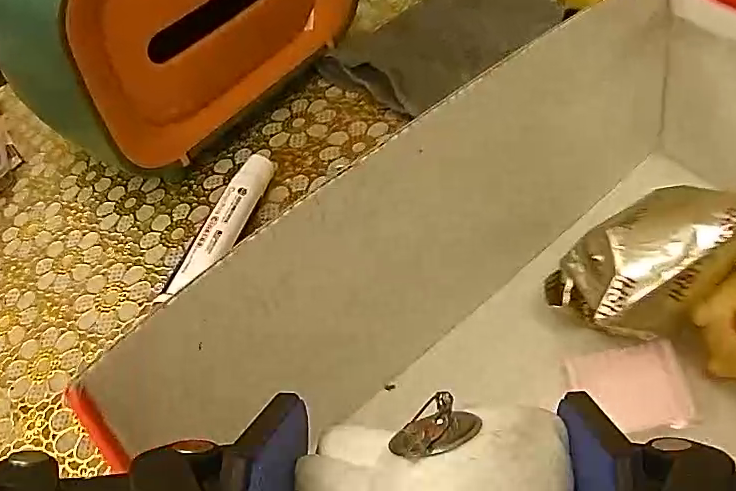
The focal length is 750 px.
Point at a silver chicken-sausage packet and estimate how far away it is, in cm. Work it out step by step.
Location: (636, 275)
Endpoints: (634, 203), (718, 283)
Span in pixels = sqrt((718 - 634)^2 + (283 - 203)^2) = 116 px
True span: about 4.3 cm
Depth = focal length * true span / span in pixels = 750 * 4.3 / 116 = 27.8 cm
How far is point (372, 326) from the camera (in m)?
0.270
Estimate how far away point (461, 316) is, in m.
0.311
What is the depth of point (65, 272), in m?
0.369
